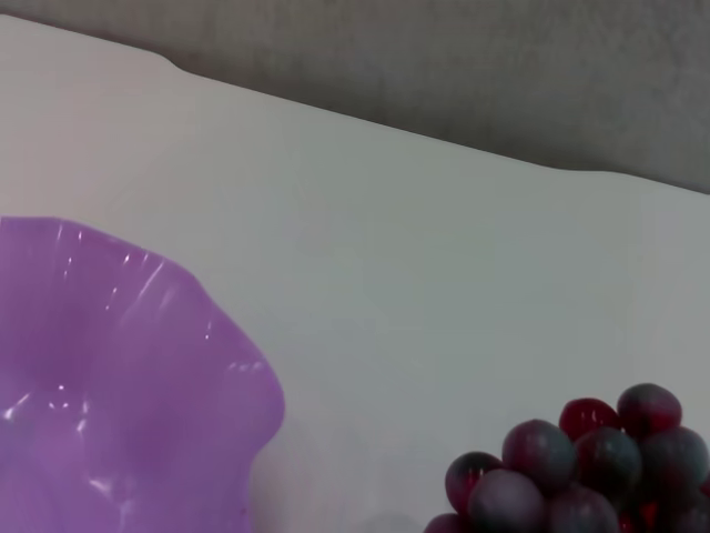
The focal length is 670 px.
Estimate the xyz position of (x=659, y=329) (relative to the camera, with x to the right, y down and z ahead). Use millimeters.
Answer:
(151, 31, 344)

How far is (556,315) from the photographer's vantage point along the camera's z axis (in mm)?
342

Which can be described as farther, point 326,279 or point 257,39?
point 257,39

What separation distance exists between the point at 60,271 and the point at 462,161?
320 millimetres

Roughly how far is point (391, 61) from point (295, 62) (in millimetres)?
84

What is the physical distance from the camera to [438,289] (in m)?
0.349

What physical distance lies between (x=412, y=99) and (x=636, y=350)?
0.957 ft

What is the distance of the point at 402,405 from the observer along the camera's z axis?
0.274m

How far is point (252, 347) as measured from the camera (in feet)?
0.679

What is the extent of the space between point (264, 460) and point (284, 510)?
0.073 feet

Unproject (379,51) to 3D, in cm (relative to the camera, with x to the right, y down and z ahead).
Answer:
(1.4, -16.9, 52.8)

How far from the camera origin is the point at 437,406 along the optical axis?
10.86 inches

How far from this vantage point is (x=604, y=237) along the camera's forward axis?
0.422 m

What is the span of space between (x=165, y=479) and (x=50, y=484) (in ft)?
0.132

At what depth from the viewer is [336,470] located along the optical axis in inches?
9.55

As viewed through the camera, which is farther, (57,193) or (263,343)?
(57,193)

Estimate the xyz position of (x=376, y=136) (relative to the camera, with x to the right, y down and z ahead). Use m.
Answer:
(0.011, -0.101, 0.513)

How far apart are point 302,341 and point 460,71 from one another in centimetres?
30.0

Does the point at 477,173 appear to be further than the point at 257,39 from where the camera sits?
No

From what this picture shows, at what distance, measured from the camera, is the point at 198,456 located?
0.661ft

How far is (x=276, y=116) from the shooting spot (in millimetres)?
519

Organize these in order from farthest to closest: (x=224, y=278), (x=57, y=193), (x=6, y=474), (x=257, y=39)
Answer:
1. (x=257, y=39)
2. (x=57, y=193)
3. (x=224, y=278)
4. (x=6, y=474)

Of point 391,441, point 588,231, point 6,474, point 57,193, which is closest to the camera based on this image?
point 6,474
